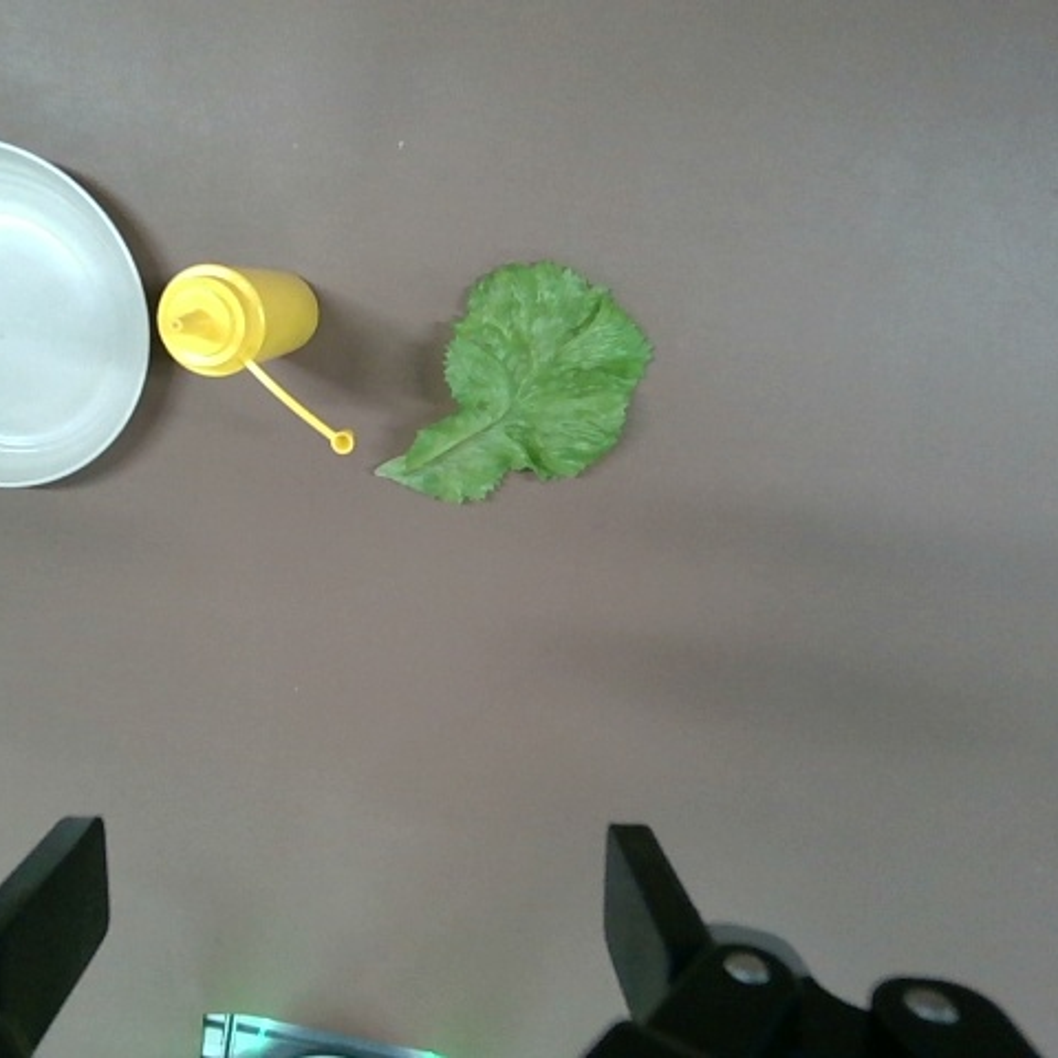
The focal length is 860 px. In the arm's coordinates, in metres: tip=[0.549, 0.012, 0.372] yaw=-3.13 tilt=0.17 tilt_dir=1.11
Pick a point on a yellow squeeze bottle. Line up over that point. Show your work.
Yellow squeeze bottle: pixel (225, 318)
Going straight down, the gripper lands at: (441, 471)
Offset right in the picture ≈ -0.084 m
Offset up in the picture ≈ 0.094 m
Picture right, in the arm's axes = (cos(yaw), sin(yaw)) = (cos(-3.13), sin(-3.13)) = (-1.000, -0.012)
Picture up, in the arm's axes = (-sin(yaw), cos(yaw)) = (0.012, -1.000)
Move = offset right × picture right + offset up × picture up = -0.084 × (-1.000, -0.012) + 0.094 × (0.012, -1.000) = (0.085, -0.093) m
Target = tip + move = (0.549, 0.012) + (0.085, -0.093) = (0.634, -0.081) m
Length of the move = √(0.085² + (-0.093)²) = 0.126 m
Lined up already (within 0.02 m)? 0.126 ≥ 0.02, so no
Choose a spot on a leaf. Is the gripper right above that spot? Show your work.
Leaf: pixel (549, 358)
Going straight down, the gripper lands at: (441, 471)
Offset right in the picture ≈ 0.064 m
Offset up in the picture ≈ 0.066 m
Picture right, in the arm's axes = (cos(yaw), sin(yaw)) = (cos(-3.13), sin(-3.13)) = (-1.000, -0.012)
Picture up, in the arm's axes = (-sin(yaw), cos(yaw)) = (0.012, -1.000)
Move = offset right × picture right + offset up × picture up = 0.064 × (-1.000, -0.012) + 0.066 × (0.012, -1.000) = (-0.063, -0.067) m
Target = tip + move = (0.549, 0.012) + (-0.063, -0.067) = (0.486, -0.055) m
Length of the move = √((-0.063)² + (-0.067)²) = 0.092 m
Lined up (within 0.02 m)? 0.092 ≥ 0.02, so no
